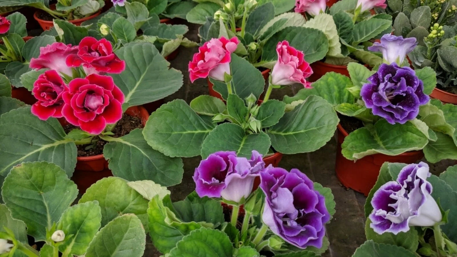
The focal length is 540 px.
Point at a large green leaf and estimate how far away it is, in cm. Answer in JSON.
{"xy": [383, 140], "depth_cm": 80.5}
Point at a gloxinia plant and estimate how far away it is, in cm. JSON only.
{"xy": [242, 109], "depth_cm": 79.1}
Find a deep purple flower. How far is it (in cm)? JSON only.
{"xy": [294, 207], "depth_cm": 54.9}
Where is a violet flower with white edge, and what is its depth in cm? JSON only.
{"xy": [227, 175], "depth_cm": 56.9}
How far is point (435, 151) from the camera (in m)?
0.804
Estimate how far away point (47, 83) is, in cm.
70.5
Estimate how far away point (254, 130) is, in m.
0.774
